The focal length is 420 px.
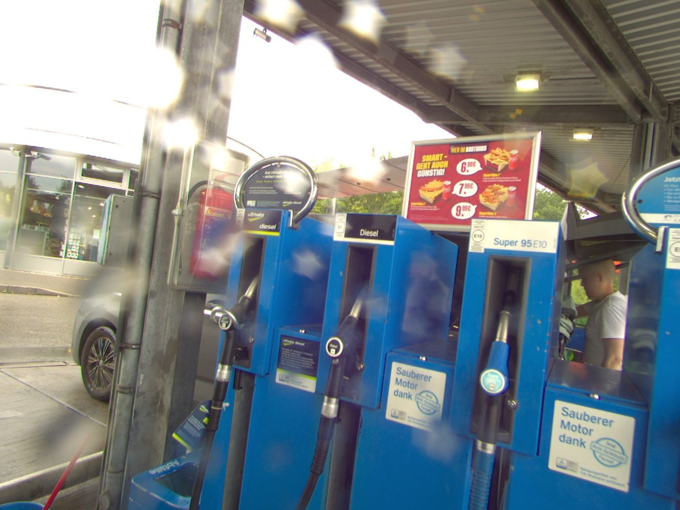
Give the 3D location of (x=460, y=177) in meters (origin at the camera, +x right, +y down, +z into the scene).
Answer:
(0.41, -0.25, 1.43)

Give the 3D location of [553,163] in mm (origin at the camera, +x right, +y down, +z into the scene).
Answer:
(639, -263, 1268)

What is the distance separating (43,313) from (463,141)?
8693mm

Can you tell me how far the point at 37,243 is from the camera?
13.4 metres

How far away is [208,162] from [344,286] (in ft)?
2.84

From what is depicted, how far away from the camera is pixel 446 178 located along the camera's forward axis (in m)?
1.47

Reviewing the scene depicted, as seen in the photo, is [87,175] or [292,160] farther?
[87,175]

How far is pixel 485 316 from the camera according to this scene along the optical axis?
88.4 inches

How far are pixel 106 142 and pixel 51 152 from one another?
176 centimetres

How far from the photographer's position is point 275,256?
1365mm

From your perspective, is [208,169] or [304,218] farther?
[208,169]

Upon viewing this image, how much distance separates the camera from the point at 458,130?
1231mm

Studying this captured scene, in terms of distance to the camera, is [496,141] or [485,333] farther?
[485,333]

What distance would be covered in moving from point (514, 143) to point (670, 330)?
76cm

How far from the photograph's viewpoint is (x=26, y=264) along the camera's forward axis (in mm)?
12850

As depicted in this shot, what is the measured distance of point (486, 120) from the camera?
134 cm

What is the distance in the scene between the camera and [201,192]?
1.75 m

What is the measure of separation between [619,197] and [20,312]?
16.5 m

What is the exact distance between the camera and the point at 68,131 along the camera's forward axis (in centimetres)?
1271

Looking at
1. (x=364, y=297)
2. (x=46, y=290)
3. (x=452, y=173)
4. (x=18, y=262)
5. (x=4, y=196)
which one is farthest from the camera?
(x=4, y=196)

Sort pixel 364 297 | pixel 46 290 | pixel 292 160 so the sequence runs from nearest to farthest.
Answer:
pixel 292 160
pixel 364 297
pixel 46 290

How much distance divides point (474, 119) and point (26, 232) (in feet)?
52.6

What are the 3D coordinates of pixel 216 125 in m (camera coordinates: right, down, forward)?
(-0.58, -0.58, 1.96)
